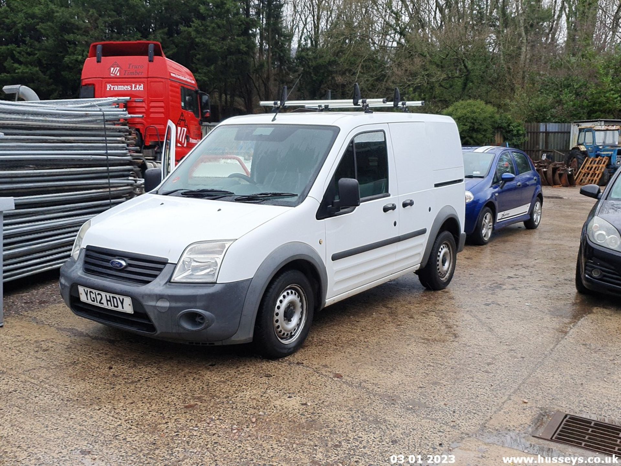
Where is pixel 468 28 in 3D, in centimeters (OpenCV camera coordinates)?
(690, -894, 2734)

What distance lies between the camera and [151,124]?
14.3m

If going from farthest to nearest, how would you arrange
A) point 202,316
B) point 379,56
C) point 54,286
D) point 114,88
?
1. point 379,56
2. point 114,88
3. point 54,286
4. point 202,316

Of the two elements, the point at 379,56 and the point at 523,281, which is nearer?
the point at 523,281

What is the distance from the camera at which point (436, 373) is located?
4648mm

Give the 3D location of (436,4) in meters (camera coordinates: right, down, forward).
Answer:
(5.73, -10.43, 28.47)

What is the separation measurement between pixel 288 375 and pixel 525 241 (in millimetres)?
7148

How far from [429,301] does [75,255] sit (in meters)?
3.62

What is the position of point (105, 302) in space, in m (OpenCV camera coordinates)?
(-1.46, 0.50, 4.46)

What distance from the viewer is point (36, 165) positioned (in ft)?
22.1

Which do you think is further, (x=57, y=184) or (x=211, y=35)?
(x=211, y=35)

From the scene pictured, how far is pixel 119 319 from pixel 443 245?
151 inches

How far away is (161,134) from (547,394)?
11.7m

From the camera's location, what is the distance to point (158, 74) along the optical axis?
14305 mm

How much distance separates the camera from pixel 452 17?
2766cm

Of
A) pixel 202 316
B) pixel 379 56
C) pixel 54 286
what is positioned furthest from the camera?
pixel 379 56

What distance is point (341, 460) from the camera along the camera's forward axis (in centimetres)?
340

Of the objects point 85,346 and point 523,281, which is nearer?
point 85,346

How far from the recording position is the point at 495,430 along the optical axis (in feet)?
12.4

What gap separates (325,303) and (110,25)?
2947 centimetres

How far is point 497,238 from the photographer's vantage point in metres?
11.0

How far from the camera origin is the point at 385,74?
2877 cm

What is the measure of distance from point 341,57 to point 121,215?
89.6ft
